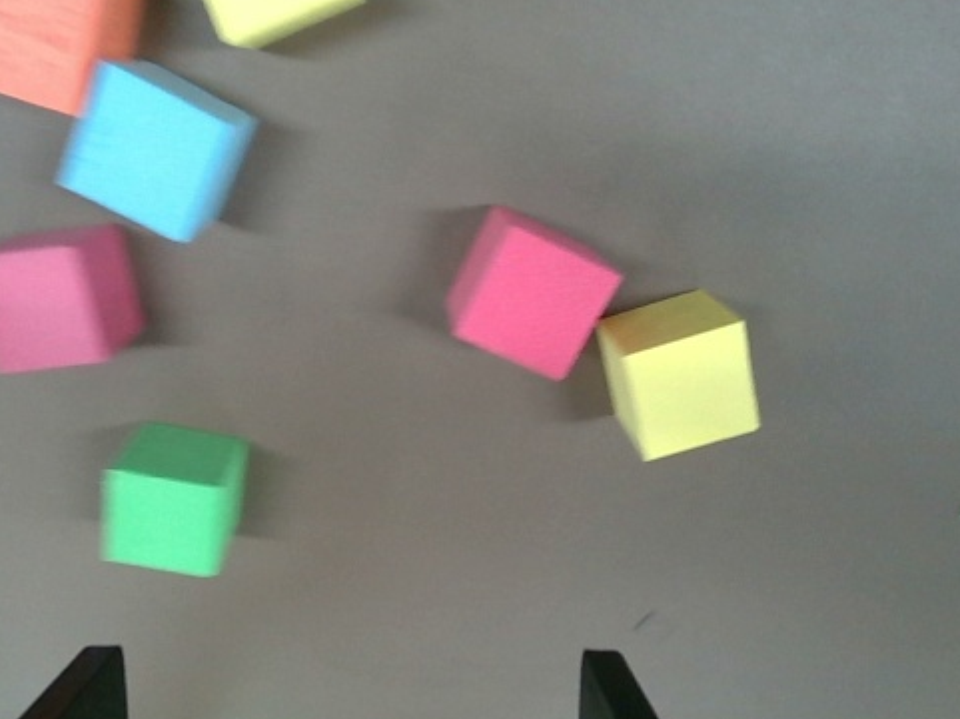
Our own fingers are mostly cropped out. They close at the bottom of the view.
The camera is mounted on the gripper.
Input: Exercise: find the lateral displacement from the fingertips to the green block located at (174, 498). I need it in centimetres. Reply in plain English.
Output: It's 11.3 centimetres to the left.
Input: Along the approach direction, how far must the gripper still advance to reach the green block located at (174, 498) (centimetres)? Reply in plain English.
Output: Close to 25.6 centimetres.
